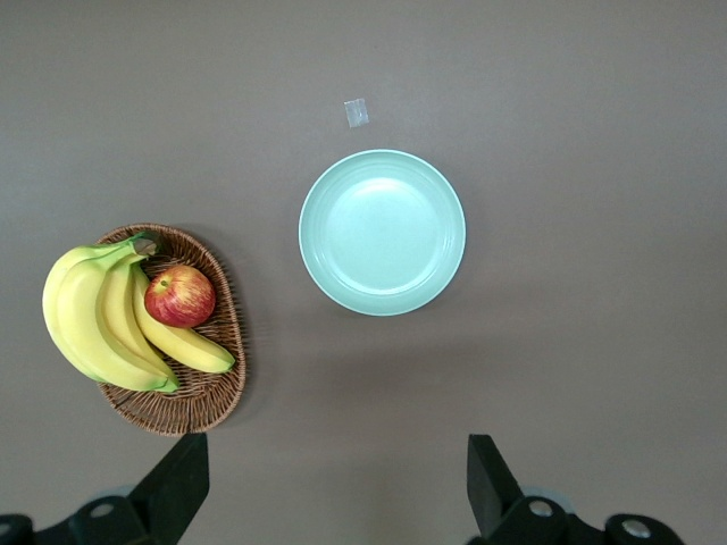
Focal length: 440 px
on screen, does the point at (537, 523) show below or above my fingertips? below
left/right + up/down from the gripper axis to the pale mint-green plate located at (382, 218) right 3 centimeters / up 10 centimeters
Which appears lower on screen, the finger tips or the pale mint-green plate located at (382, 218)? the finger tips
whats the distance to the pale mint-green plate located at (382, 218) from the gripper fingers 40 centimeters
